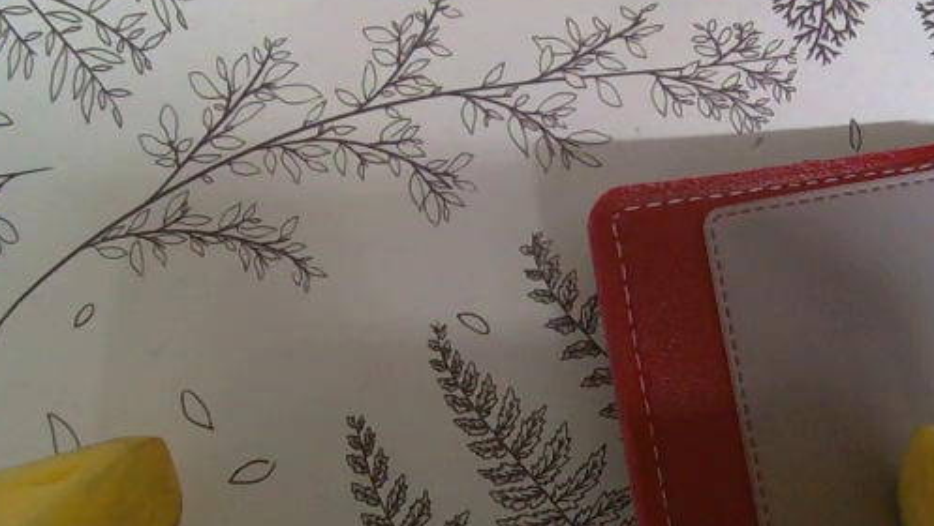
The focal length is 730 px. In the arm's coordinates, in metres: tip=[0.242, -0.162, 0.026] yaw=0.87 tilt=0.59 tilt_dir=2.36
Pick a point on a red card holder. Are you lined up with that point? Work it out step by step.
Red card holder: pixel (679, 404)
Spot straight below the gripper: (533, 443)
Offset right in the picture ≈ 0.019 m
Offset up in the picture ≈ 0.007 m
Picture right, in the arm's axes = (cos(yaw), sin(yaw)) = (cos(0.87), sin(0.87)) = (0.645, 0.764)
Picture up, in the arm's axes = (-sin(yaw), cos(yaw)) = (-0.764, 0.645)
Move = offset right × picture right + offset up × picture up = 0.019 × (0.645, 0.764) + 0.007 × (-0.764, 0.645) = (0.007, 0.019) m
Target = tip + move = (0.242, -0.162) + (0.007, 0.019) = (0.249, -0.143) m
Length of the move = √(0.007² + 0.019²) = 0.02025 m
Lined up (within 0.02 m)? 0.02025 ≥ 0.02, so no
